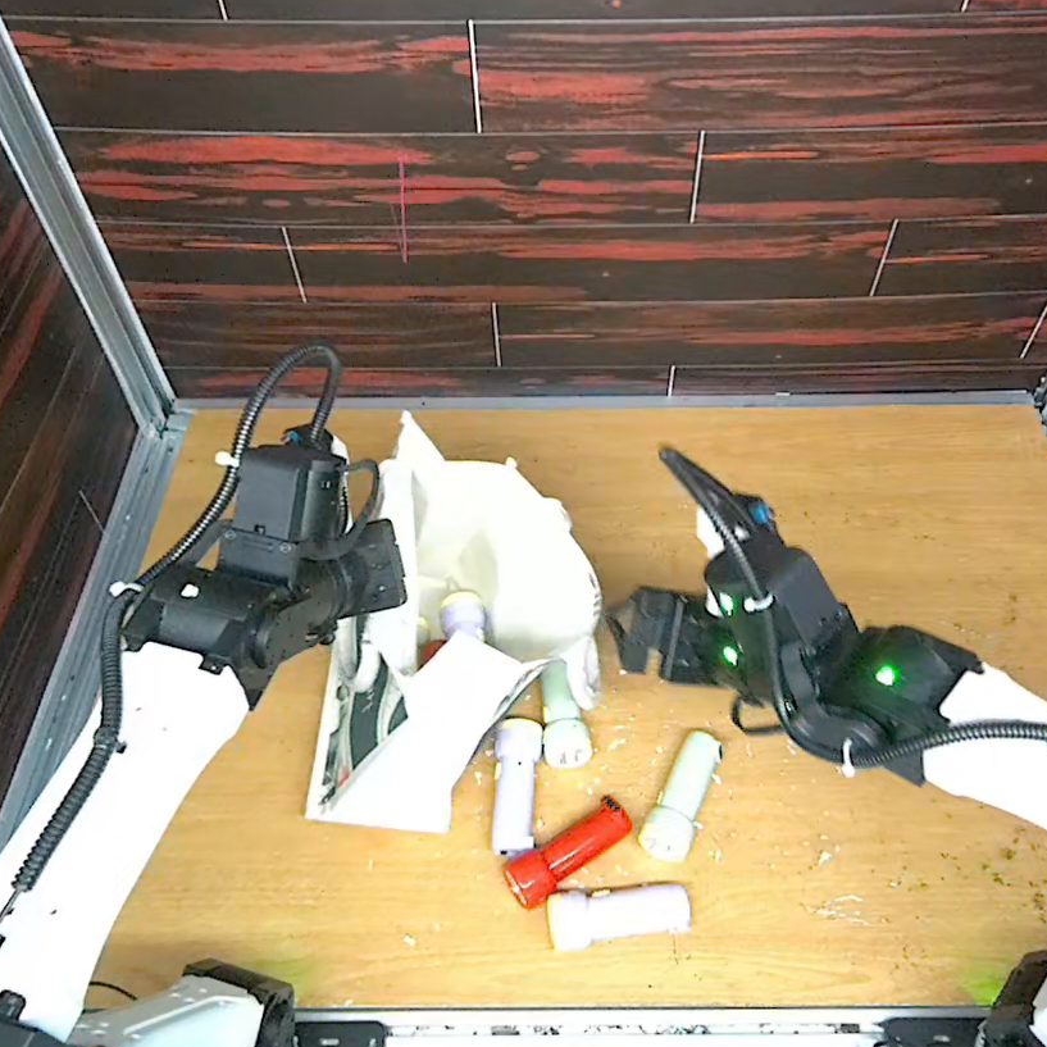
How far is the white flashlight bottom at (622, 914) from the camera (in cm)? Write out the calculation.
Edges: (551, 921), (693, 908)
Real size ≈ 12.3 cm
Size in the image = √((693 − 551)² + (921 − 908)²) = 143 px
Focal length ≈ 940 px
Depth = focal length × real size ÷ size in the image = 940 × 12.3 ÷ 143 = 80.9 cm
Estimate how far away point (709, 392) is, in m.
1.262
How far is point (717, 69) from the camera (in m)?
0.896
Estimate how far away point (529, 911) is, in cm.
81.6
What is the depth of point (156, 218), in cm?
101.4
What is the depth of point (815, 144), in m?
0.953
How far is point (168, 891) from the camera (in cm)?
84.4
